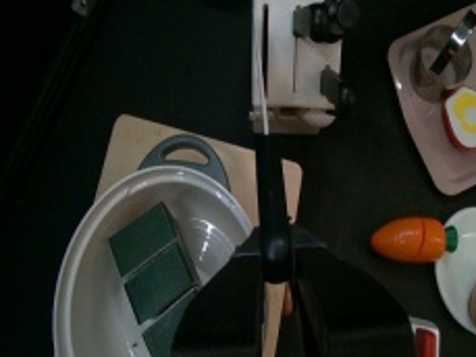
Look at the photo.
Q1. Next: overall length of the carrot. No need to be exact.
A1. 80 millimetres.

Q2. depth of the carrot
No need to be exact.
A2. 308 millimetres.

